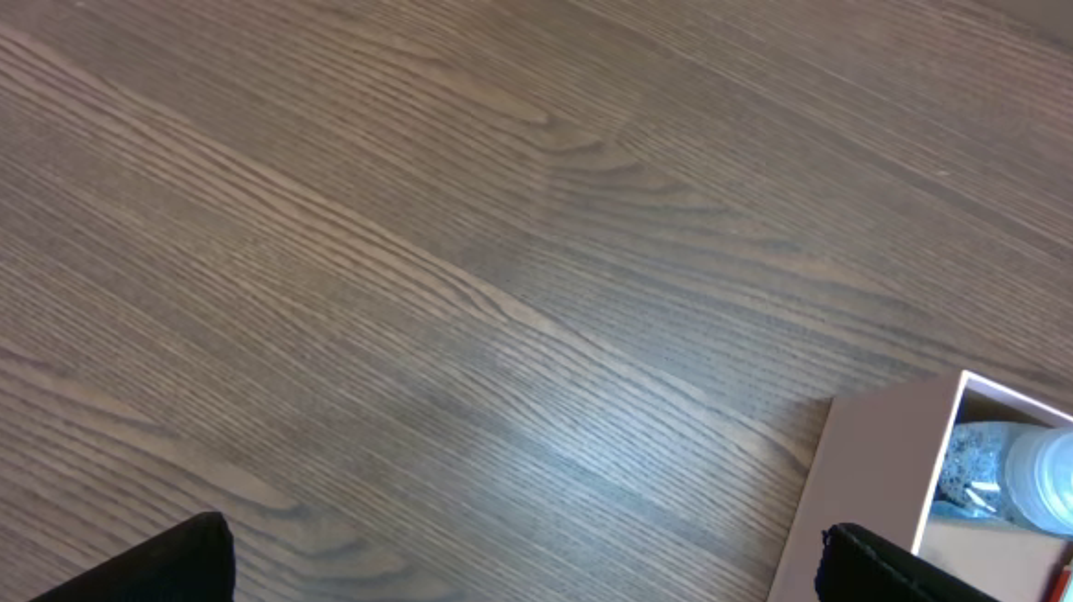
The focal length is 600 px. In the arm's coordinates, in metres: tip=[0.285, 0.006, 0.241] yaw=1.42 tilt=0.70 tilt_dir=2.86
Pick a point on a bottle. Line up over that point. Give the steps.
Bottle: pixel (1027, 475)
Where the gripper would land: (483, 497)
Error right in the picture ≈ 0.218 m
Error up in the picture ≈ 0.013 m
Picture right, in the arm's axes = (cos(yaw), sin(yaw)) = (cos(1.42), sin(1.42)) = (0.150, 0.989)
Picture up, in the arm's axes = (-sin(yaw), cos(yaw)) = (-0.989, 0.150)
Move = error right × picture right + error up × picture up = 0.218 × (0.150, 0.989) + 0.013 × (-0.989, 0.150) = (0.020, 0.218) m
Target = tip + move = (0.285, 0.006) + (0.020, 0.218) = (0.305, 0.224) m
Distance to move = √(0.020² + 0.218²) = 0.219 m
Lined up before the move (within 0.02 m)? 0.219 ≥ 0.02, so no
